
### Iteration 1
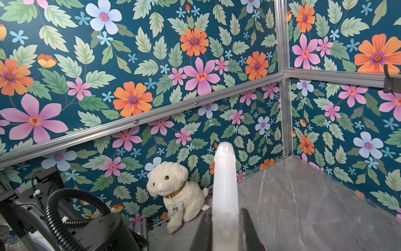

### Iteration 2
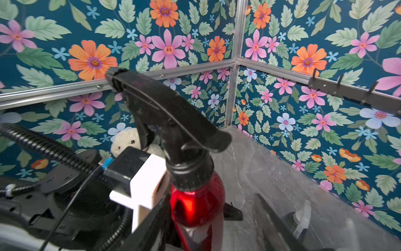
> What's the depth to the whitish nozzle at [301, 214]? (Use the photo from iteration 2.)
~35.9 cm.
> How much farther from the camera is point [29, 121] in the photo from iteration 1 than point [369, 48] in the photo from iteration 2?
15.1 cm.
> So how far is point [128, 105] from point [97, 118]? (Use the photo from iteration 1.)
~9.6 cm.
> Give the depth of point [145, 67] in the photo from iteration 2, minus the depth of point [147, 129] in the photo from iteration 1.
-14.8 cm.
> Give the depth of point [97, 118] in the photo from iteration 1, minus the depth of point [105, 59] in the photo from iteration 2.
16.4 cm.
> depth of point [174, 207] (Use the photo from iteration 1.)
~67.6 cm.
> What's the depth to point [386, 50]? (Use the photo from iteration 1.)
~41.1 cm.
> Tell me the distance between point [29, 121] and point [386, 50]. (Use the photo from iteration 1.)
~99.1 cm.
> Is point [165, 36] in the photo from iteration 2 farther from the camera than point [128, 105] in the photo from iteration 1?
No.
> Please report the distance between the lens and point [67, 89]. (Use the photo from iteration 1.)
~56.5 cm.
